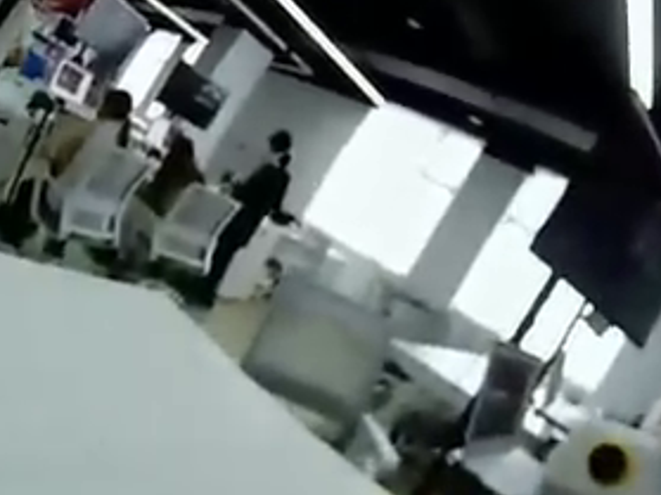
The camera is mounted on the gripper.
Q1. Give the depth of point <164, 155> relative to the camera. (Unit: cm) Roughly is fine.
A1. around 347 cm

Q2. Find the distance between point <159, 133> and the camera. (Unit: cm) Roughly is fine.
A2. around 356 cm

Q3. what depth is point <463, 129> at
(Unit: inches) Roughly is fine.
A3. around 208 in

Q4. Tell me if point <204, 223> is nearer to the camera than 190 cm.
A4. no

